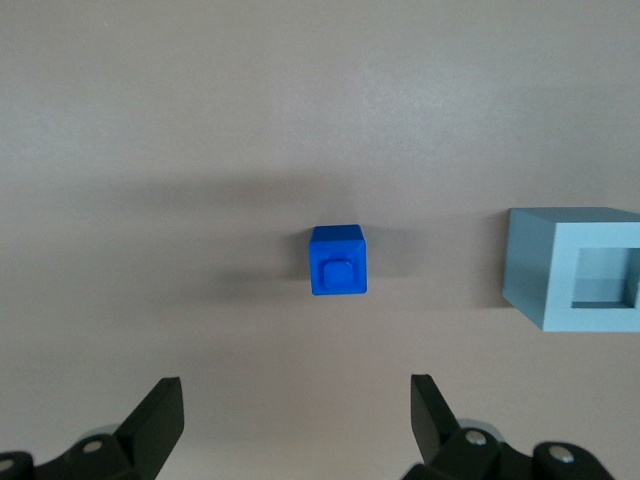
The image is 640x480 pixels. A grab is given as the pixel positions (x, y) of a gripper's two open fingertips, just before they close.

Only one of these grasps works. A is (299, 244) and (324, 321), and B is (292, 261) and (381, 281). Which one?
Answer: B

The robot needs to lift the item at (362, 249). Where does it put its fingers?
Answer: [[298, 262], [377, 260]]

